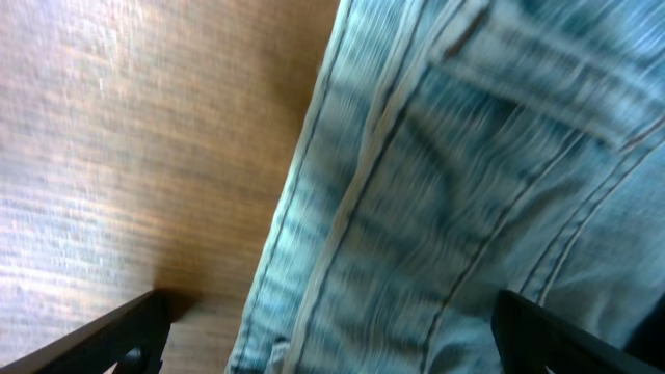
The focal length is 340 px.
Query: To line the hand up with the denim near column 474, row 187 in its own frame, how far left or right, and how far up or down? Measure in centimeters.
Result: 4.3 centimeters to the right / 2.8 centimeters up
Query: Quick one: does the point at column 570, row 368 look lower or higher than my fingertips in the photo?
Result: lower
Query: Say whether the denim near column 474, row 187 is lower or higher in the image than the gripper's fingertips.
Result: higher
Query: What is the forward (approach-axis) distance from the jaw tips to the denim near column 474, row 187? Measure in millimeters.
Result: approximately 19 millimeters
